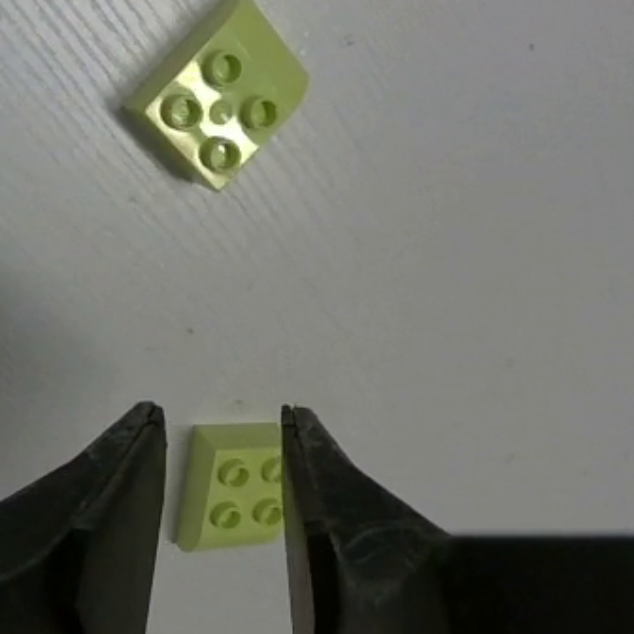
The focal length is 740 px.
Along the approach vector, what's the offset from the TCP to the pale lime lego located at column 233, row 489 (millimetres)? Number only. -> 36
